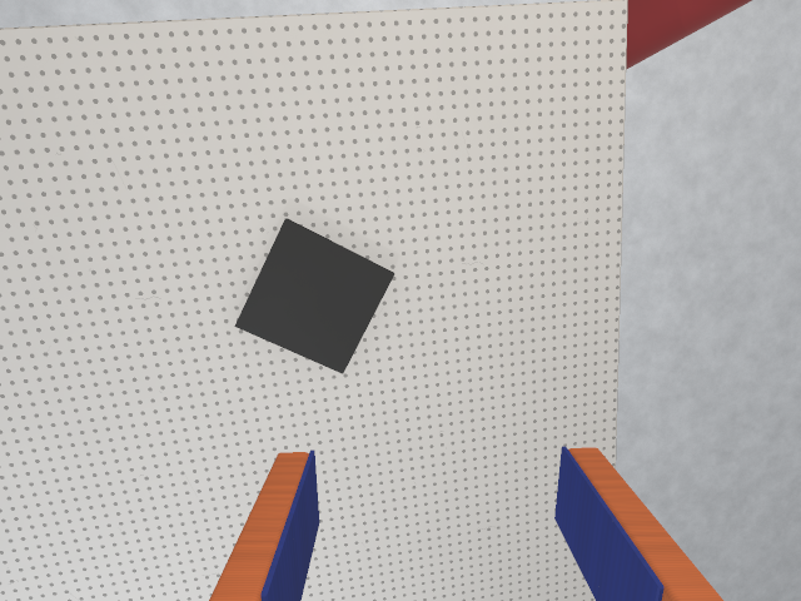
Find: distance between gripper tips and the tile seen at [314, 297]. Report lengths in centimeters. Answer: 23 cm
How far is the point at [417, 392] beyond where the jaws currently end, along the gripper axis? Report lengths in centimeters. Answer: 24 cm
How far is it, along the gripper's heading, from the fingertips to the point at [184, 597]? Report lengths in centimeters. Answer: 21 cm
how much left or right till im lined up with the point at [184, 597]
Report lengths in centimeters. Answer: 21 cm to the left
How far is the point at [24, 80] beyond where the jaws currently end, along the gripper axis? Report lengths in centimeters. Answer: 22 cm
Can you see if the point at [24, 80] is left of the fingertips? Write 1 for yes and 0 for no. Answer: 1
